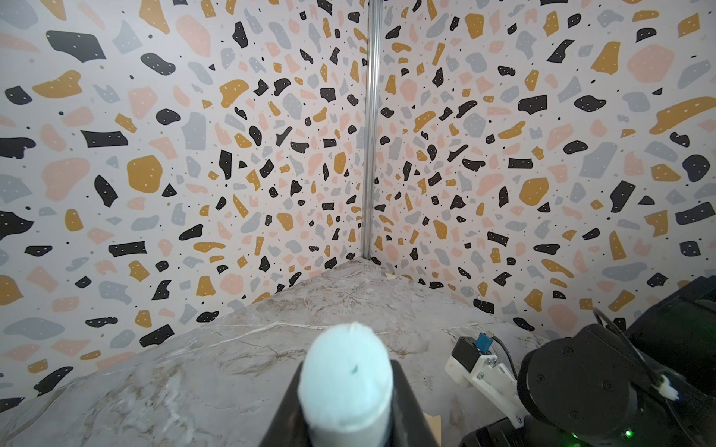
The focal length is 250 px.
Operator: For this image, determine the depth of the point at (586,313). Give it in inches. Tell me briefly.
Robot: About 22.4 inches from the camera.
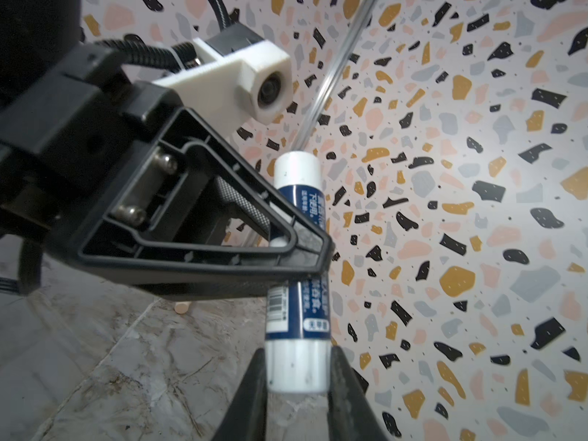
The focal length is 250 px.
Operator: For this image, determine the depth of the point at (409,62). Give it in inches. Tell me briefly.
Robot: About 26.1 inches from the camera.
